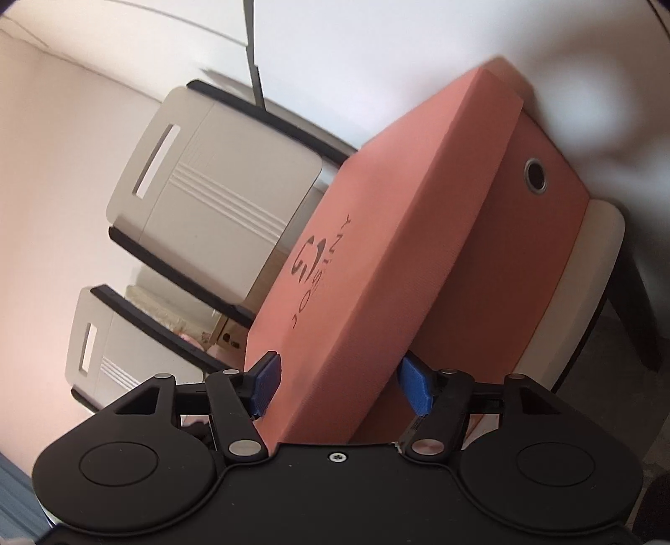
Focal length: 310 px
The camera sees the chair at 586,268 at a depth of 17.3 centimeters.
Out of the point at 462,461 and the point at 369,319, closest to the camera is the point at 462,461.
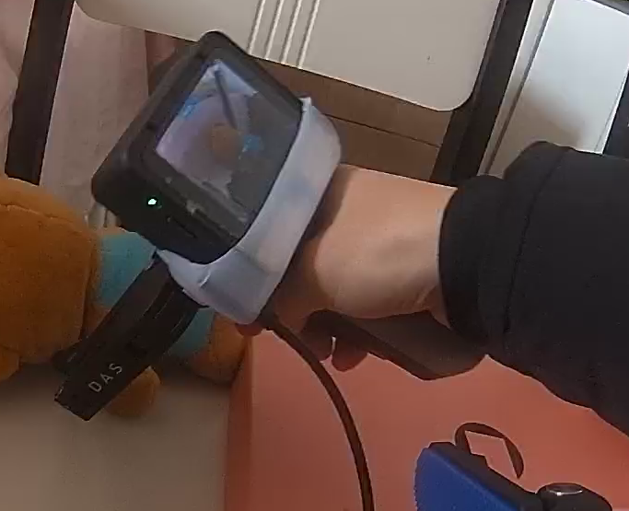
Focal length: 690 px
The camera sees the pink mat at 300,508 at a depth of 30.5 centimeters.
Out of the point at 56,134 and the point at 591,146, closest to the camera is the point at 56,134.
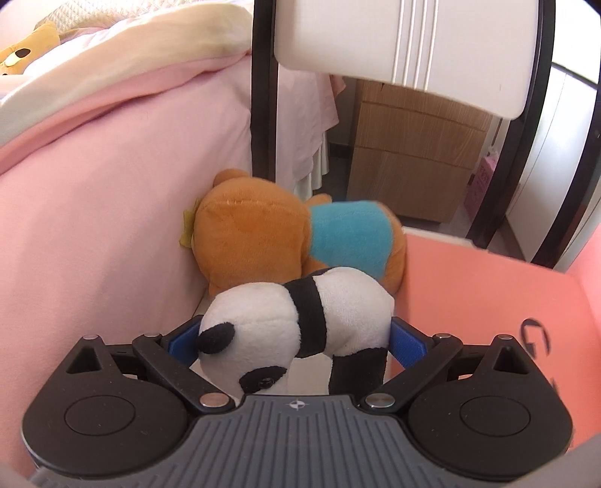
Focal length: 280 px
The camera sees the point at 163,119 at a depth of 19.8 centimeters.
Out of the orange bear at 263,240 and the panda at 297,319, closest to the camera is the panda.
